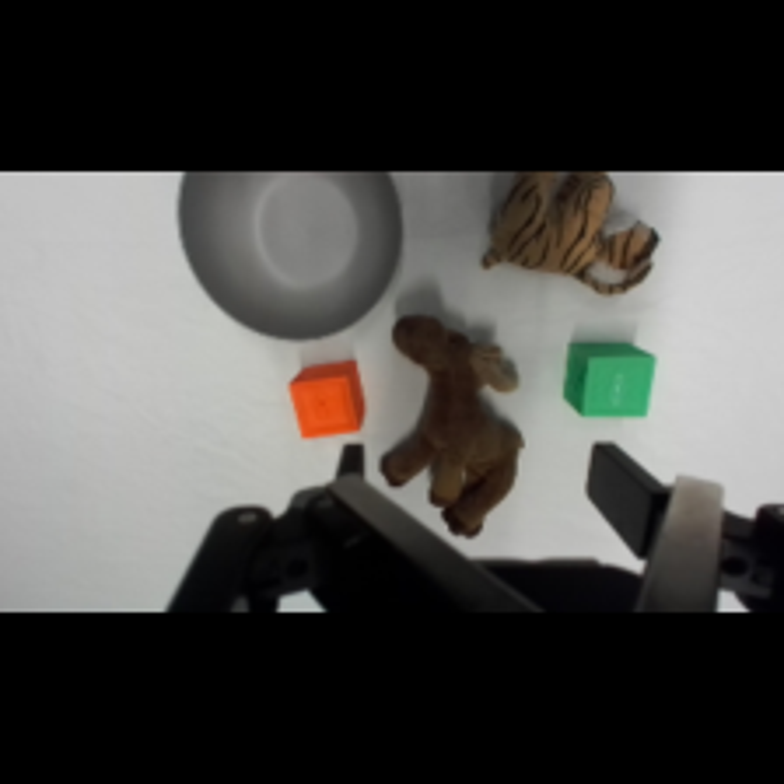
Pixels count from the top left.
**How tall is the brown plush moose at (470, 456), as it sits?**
approximately 6.6 cm

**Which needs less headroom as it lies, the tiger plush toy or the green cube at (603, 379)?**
the green cube

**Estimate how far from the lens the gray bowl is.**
approximately 38.8 cm

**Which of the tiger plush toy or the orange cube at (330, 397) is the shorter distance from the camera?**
the tiger plush toy

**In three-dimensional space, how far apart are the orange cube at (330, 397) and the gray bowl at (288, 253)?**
approximately 13.8 cm

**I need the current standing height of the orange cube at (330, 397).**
approximately 5.1 cm

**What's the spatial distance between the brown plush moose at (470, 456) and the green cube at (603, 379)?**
approximately 13.1 cm

